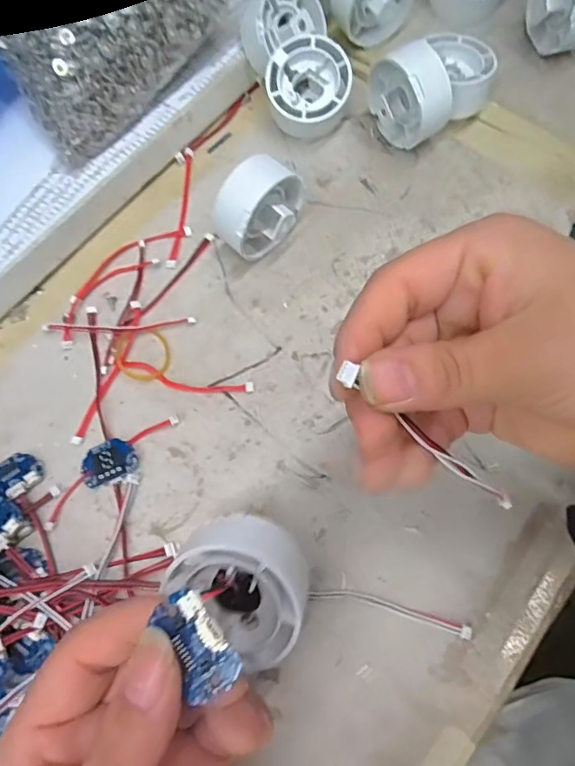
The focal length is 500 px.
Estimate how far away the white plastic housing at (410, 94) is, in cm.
31.1
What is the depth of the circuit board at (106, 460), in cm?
26.6
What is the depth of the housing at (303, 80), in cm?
33.1
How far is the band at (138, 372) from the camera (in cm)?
28.9
